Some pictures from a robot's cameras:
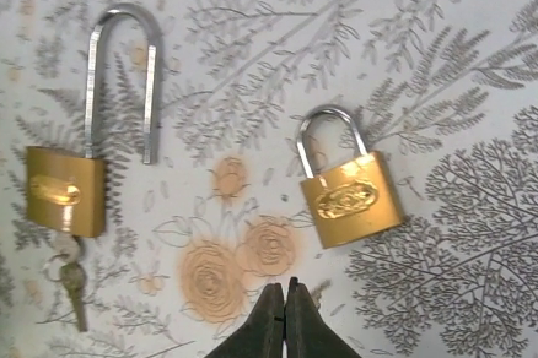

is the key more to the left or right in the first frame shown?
Left.
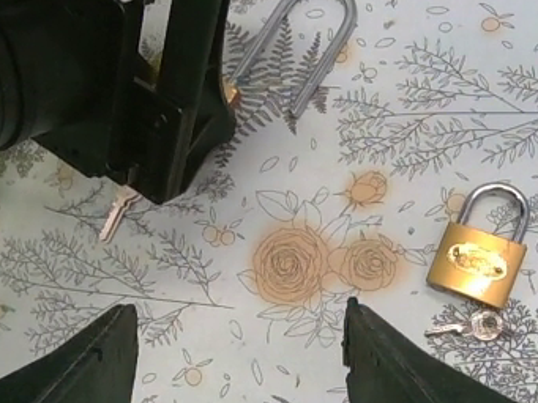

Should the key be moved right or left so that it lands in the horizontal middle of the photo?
Right.
